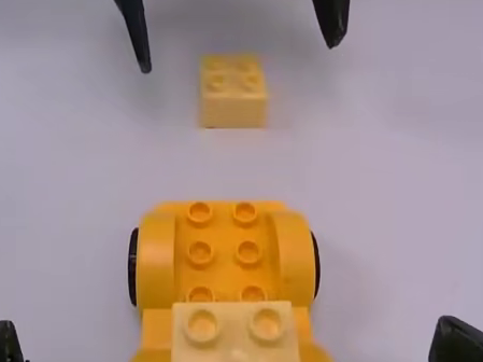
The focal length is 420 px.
(1) Teleop here, how wide is the small yellow block at column 233, row 97 so I can set the jaws?
Solution: roughly 3 cm
